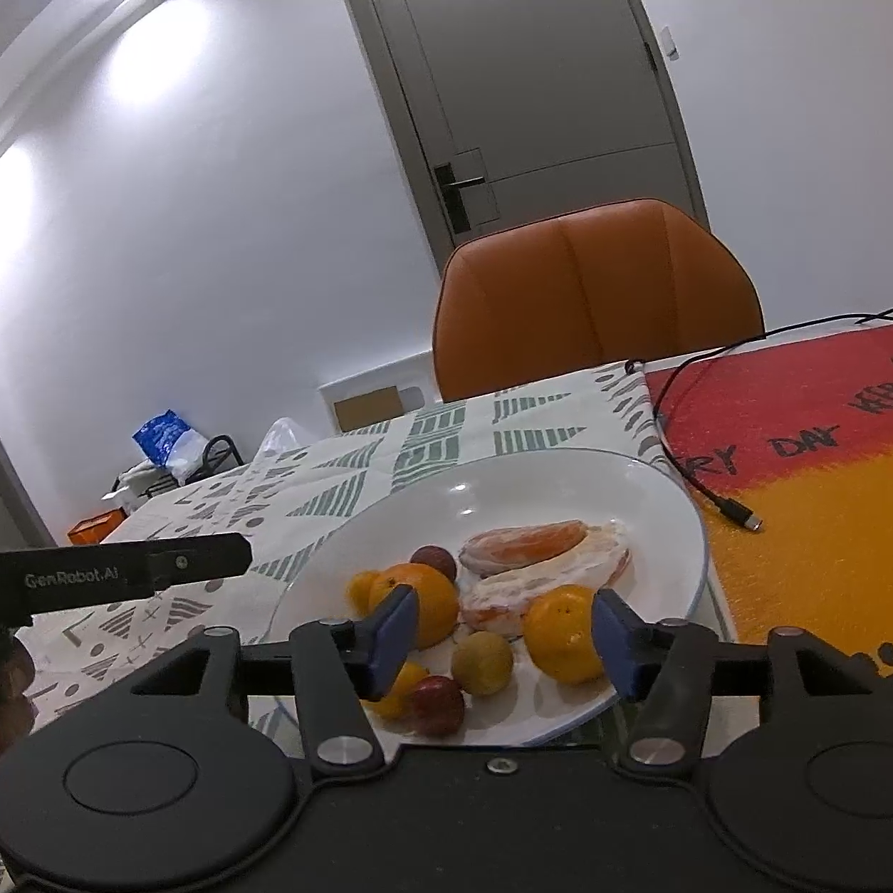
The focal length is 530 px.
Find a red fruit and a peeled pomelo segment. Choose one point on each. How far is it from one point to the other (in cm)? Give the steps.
Red fruit: at (437, 698), depth ≈ 18.5 cm
Peeled pomelo segment: at (496, 551), depth ≈ 26.2 cm
Gap across the image ≈ 5.0 cm
Depth gap = 26.2 − 18.5 = 7.7 cm
Straight-line distance = √(gap across the image² + depth gap²) = √(5.0² + 7.7²) = 9.2 cm
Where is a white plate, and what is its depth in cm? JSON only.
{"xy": [540, 486], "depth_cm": 30.0}
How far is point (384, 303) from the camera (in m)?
1.657
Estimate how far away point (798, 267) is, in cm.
101.3
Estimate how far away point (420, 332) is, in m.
1.698
